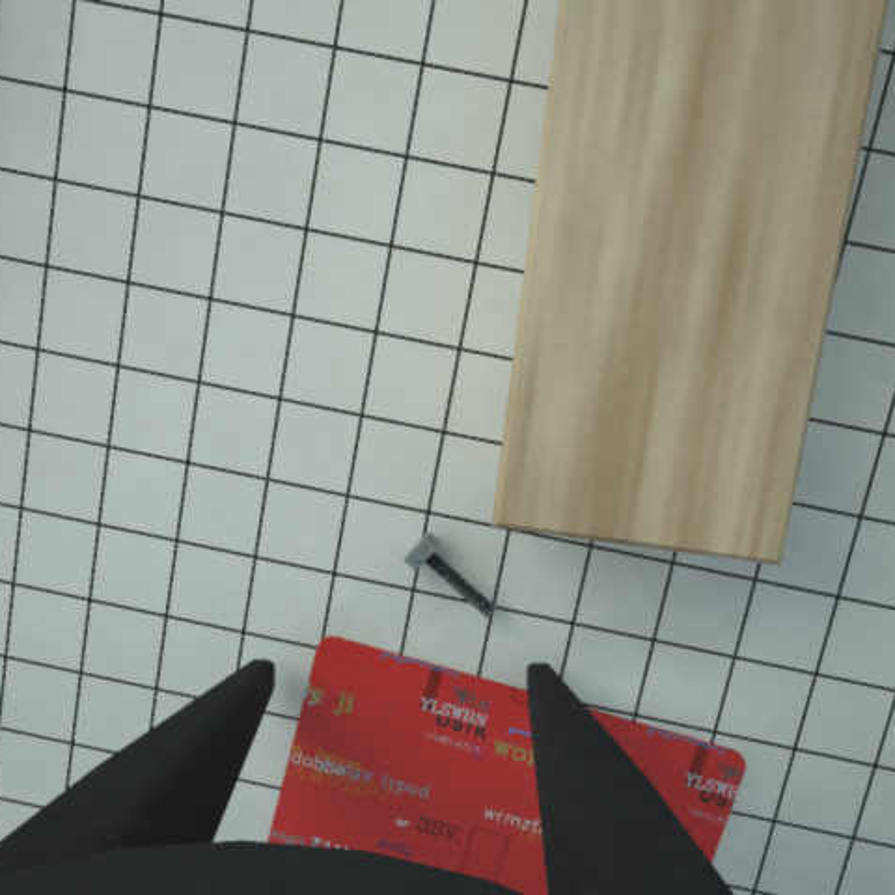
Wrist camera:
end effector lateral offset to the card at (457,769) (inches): right by 0.4
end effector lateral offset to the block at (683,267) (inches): right by 1.6
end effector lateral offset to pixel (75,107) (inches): left by 2.2
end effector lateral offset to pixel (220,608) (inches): left by 1.4
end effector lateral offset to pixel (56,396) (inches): left by 2.6
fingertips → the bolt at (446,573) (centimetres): 2.3
